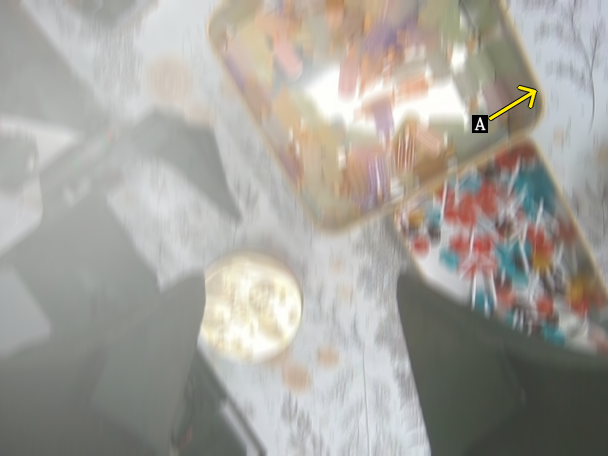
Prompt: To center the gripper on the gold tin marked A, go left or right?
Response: Right

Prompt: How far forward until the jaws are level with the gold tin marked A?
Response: About 16.2 centimetres

